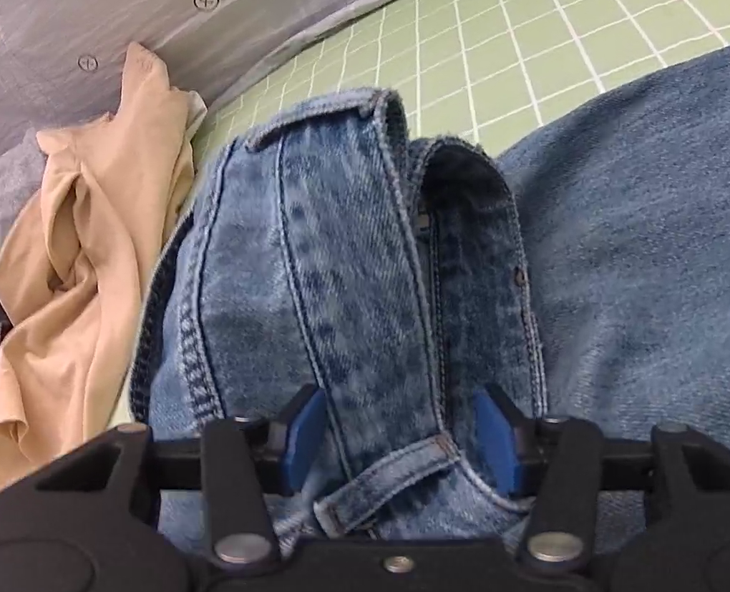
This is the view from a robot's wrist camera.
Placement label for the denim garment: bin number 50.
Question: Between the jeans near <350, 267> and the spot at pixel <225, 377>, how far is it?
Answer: 4.5 centimeters.

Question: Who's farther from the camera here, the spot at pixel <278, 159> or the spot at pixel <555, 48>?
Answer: The spot at pixel <555, 48>.

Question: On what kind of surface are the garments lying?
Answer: A light green surface with white grid lines.

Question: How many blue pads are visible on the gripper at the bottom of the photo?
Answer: There are two blue pads visible on the gripper.

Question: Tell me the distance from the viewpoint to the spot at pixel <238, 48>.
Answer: 54.2 centimeters.

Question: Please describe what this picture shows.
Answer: The picture shows a black gripper positioned over blue denim clothing, with a tan piece of fabric lying to the left.

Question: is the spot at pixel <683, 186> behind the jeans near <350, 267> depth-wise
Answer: Yes.

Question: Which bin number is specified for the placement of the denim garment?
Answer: The specified bin number is 50.

